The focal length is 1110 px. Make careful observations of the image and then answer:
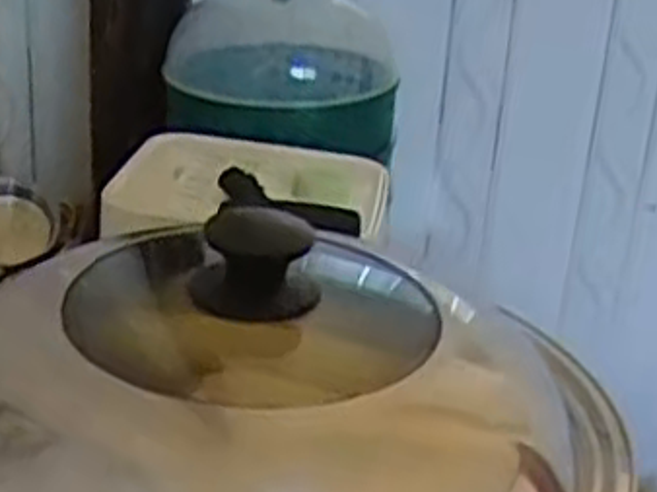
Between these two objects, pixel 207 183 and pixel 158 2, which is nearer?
pixel 207 183

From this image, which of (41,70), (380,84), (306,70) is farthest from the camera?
(41,70)

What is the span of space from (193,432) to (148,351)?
14.7 cm

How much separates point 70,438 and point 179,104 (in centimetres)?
59.7

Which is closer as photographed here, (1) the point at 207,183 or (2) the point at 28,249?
(1) the point at 207,183

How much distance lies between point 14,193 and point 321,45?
0.345 m

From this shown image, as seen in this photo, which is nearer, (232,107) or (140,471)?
(140,471)

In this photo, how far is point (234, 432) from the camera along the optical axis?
0.469 meters

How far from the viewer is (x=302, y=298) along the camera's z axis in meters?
0.508

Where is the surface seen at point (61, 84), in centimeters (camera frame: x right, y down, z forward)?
(-32.3, -19.5, 133.4)

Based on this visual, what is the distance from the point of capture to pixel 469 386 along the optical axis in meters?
0.574

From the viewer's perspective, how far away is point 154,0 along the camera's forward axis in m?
1.101

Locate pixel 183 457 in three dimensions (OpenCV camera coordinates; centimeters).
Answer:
(-6.1, 8.9, 46.6)

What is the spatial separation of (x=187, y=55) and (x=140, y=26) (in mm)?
58

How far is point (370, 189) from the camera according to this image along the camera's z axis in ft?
3.194

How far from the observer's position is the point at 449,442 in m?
0.533

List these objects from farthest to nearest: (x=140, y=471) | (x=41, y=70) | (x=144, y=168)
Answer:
(x=41, y=70) → (x=144, y=168) → (x=140, y=471)

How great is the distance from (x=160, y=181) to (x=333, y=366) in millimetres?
365

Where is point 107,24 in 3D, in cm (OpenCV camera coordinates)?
(-22.3, -22.4, 111.8)

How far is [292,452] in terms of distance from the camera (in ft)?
1.547

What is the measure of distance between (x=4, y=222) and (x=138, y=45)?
0.226 meters

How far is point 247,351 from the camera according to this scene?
57.8cm

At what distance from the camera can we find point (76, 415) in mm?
475
